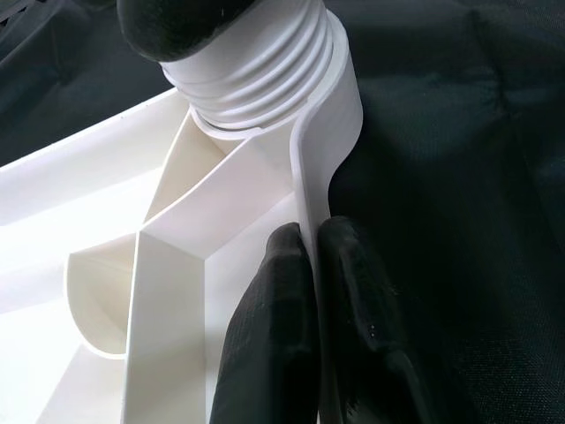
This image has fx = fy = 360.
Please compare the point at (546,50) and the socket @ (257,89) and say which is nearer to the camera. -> socket @ (257,89)
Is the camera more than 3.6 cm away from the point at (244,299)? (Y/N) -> Y.
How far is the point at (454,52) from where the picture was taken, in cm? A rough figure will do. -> 13
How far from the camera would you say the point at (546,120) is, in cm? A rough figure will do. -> 11
